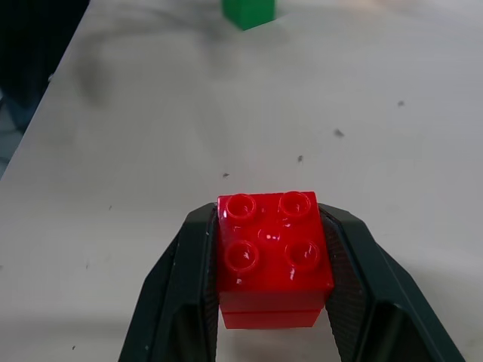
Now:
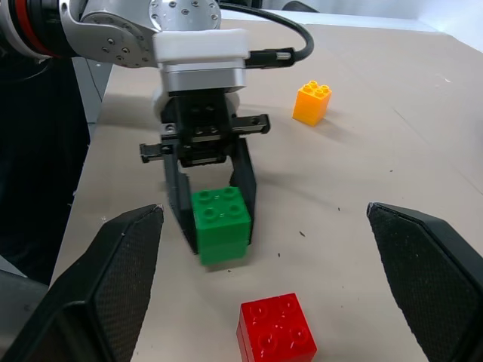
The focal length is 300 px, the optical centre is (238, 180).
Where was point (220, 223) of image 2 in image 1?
moved
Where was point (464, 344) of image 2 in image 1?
on the gripper
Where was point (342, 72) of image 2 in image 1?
out of view
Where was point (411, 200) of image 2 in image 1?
out of view
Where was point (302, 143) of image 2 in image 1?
[360, 16]
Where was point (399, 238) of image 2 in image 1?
on the gripper
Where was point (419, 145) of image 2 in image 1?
out of view
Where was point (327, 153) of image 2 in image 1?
[396, 29]
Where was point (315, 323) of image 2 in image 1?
hidden
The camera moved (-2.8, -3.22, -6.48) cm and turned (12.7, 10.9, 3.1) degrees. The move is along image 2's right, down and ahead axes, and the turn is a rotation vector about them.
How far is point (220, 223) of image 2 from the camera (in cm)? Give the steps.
In image 1: it moved, so can't triangulate
Estimated depth ≈ 17.0 cm
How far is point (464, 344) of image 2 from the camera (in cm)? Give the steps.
In image 1: it moves with the camera, so can't triangulate
Estimated depth ≈ 6.1 cm
